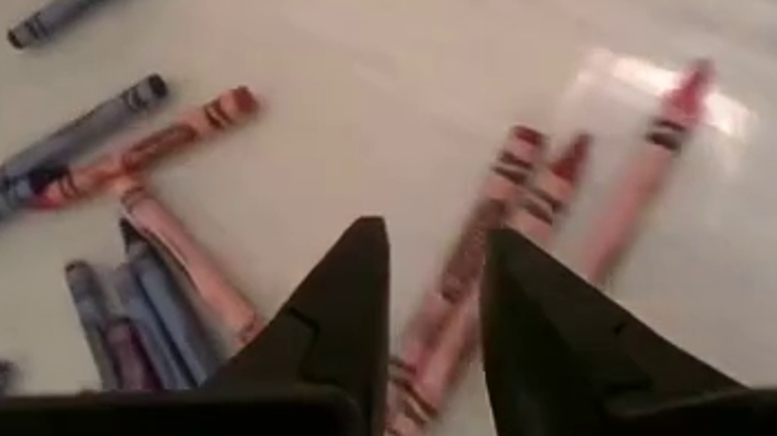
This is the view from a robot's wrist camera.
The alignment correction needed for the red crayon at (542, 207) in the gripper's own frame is 37 mm right and 30 mm down.
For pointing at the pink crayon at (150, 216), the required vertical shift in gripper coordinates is down.
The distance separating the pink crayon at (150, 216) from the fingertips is 150 mm.
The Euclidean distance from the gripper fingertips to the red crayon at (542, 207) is 89 mm.
